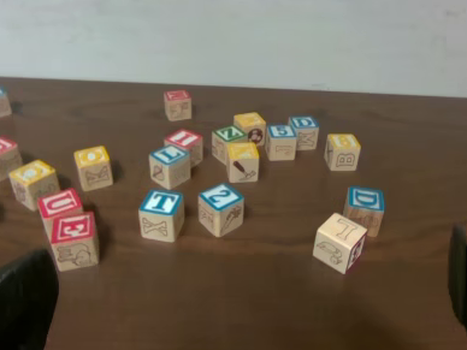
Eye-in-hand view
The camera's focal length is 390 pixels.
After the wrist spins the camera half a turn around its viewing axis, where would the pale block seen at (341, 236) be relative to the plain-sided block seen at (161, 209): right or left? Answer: Left.
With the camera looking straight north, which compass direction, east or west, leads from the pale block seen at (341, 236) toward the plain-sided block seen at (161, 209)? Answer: West.
